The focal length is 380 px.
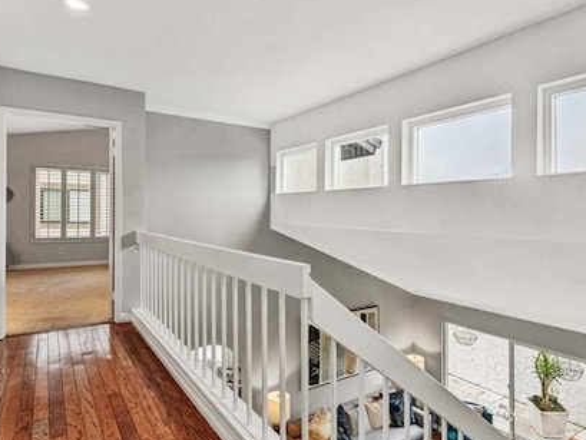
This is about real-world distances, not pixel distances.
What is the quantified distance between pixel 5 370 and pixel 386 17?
11.7 ft

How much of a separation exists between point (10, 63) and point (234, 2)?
2314mm

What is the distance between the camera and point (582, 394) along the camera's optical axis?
452 centimetres

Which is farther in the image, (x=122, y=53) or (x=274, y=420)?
(x=274, y=420)

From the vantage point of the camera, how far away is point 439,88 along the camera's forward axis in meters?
3.35

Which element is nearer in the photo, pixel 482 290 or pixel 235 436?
pixel 235 436

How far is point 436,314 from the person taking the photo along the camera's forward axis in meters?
6.53

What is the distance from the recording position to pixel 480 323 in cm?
576

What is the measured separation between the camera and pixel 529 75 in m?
2.74

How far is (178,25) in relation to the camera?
2791 mm

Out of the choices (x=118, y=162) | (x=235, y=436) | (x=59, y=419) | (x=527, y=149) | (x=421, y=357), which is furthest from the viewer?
(x=421, y=357)

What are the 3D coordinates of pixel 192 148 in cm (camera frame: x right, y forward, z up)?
(-132, 507, 95)

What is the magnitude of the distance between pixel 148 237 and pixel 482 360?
522cm

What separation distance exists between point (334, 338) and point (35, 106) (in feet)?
12.3

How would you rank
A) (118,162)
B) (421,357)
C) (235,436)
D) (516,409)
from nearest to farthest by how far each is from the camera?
1. (235,436)
2. (118,162)
3. (516,409)
4. (421,357)

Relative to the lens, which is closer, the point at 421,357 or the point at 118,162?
the point at 118,162

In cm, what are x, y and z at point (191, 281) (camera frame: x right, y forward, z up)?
(-64, 240, -39)

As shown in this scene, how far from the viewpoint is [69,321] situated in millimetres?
3857

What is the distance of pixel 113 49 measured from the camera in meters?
3.16

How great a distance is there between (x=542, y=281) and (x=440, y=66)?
1959 mm

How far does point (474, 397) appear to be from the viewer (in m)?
5.75

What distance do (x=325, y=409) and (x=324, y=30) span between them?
5396 mm

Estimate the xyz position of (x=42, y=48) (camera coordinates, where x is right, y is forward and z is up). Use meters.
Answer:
(-2.02, 3.13, 1.39)
